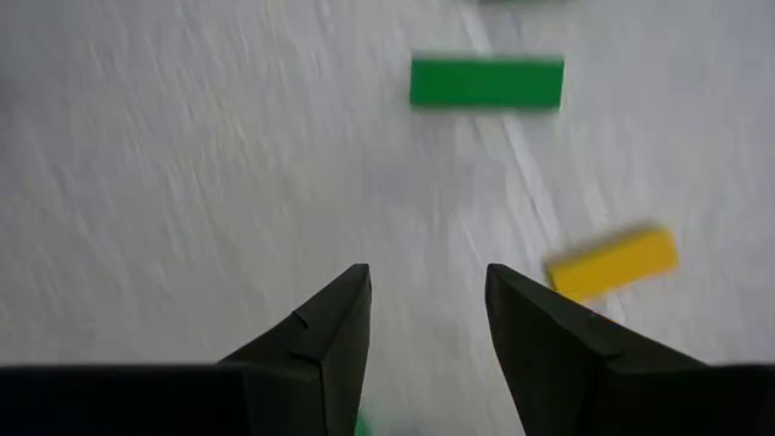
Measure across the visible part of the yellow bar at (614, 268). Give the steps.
Physical span ~ 2.7 cm
Endpoints: (606, 244), (620, 285)
Span in pixels = sqrt((620 - 606)**2 + (285 - 244)**2) = 43 px
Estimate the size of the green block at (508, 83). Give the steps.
Physical span ~ 8.9 cm
Endpoints: (412, 83), (561, 84)
Span in pixels = sqrt((561 - 412)**2 + (84 - 83)**2) = 149 px
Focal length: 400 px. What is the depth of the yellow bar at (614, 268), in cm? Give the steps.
Depth = focal length * physical span / span in pixels = 400 * 2.7 / 43 = 25.1 cm
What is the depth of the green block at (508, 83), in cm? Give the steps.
Depth = focal length * physical span / span in pixels = 400 * 8.9 / 149 = 23.9 cm
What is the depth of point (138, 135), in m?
0.288
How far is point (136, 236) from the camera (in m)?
0.301
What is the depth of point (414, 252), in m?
0.278
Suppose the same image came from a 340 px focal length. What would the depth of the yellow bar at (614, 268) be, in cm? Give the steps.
Depth = focal length * physical span / span in pixels = 340 * 2.7 / 43 = 21.3 cm
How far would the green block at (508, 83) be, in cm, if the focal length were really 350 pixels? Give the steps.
Depth = focal length * physical span / span in pixels = 350 * 8.9 / 149 = 20.9 cm
